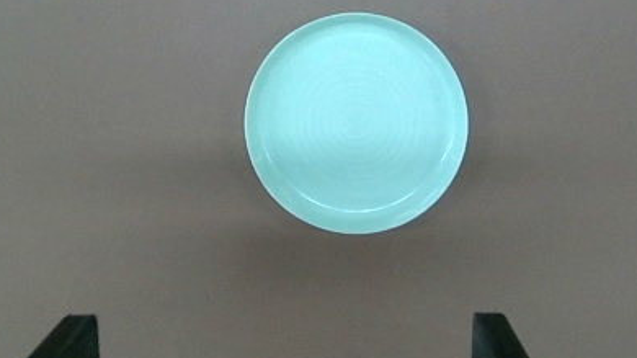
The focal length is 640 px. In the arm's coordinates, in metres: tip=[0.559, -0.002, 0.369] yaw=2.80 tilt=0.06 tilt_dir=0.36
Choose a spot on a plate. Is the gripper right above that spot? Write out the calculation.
Plate: pixel (356, 105)
Where the gripper would land: (336, 105)
Offset right in the picture ≈ 0.017 m
Offset up in the picture ≈ 0.000 m
Picture right, in the arm's axes = (cos(yaw), sin(yaw)) = (cos(2.80), sin(2.80)) = (-0.942, 0.335)
Picture up, in the arm's axes = (-sin(yaw), cos(yaw)) = (-0.335, -0.942)
Move = offset right × picture right + offset up × picture up = 0.017 × (-0.942, 0.335) + 0.000 × (-0.335, -0.942) = (-0.016, 0.006) m
Target = tip + move = (0.559, -0.002) + (-0.016, 0.006) = (0.543, 0.004) m
Length of the move = √((-0.016)² + 0.006²) = 0.017 m
Lined up (within 0.02 m)? 0.017 < 0.02, so yes
